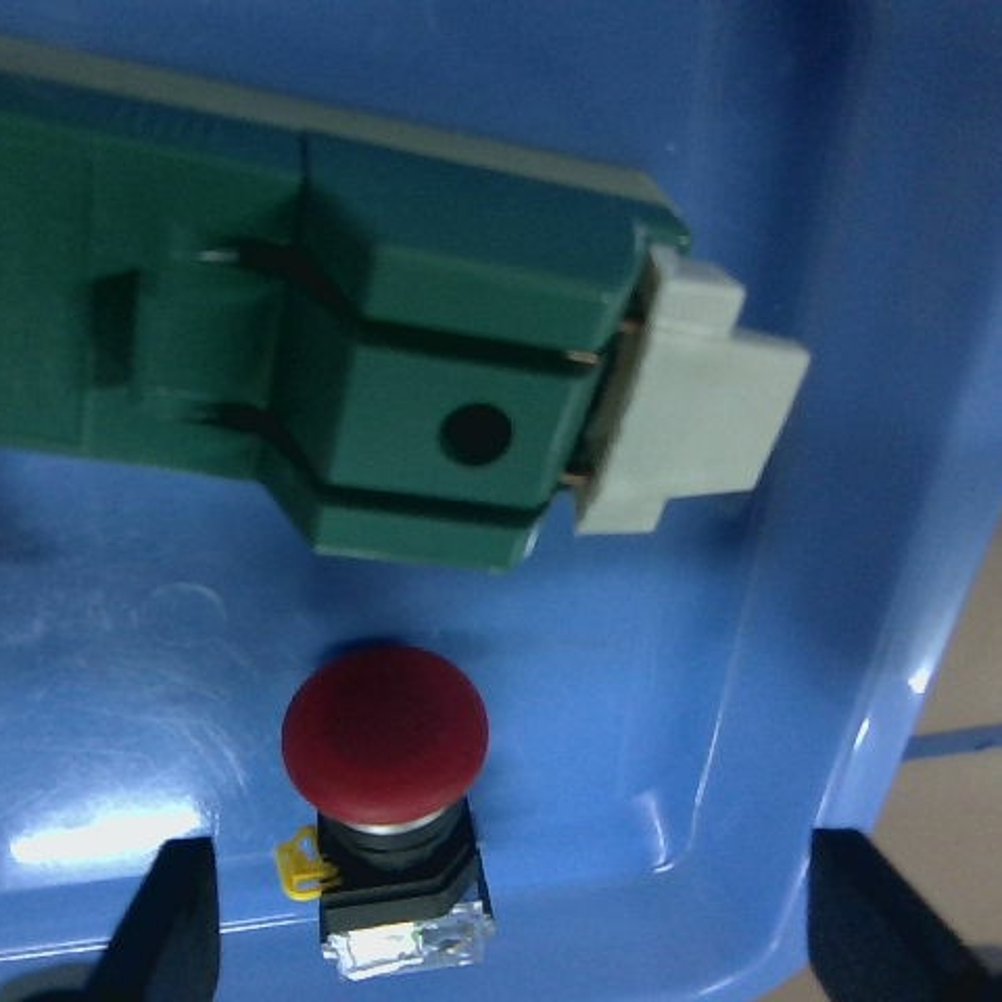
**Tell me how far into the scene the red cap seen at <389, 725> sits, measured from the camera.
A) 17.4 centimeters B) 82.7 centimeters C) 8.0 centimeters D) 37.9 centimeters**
A

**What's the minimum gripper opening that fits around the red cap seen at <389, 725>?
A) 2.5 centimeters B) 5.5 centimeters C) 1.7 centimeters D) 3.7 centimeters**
D

